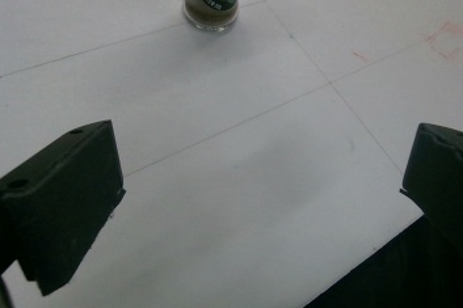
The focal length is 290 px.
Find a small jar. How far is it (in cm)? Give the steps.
Location: (211, 15)
Edge pixels: (185, 15), (236, 15)
Size in the image = 236 - 185 = 51 px
True size ≈ 3.7 cm
Distance from the camera = focal length × true size / size in the image = 290 × 3.7 / 51 = 21.0 cm
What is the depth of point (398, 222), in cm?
17.3
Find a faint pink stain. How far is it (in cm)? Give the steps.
Location: (449, 38)
Edge pixels: (438, 30), (460, 49)
Size in the image = √((460 - 438)² + (49 - 30)²) = 29 px
True size ≈ 2.5 cm
Distance from the camera = focal length × true size / size in the image = 290 × 2.5 / 29 = 25.0 cm
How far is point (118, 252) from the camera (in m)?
0.140
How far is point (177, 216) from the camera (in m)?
0.153
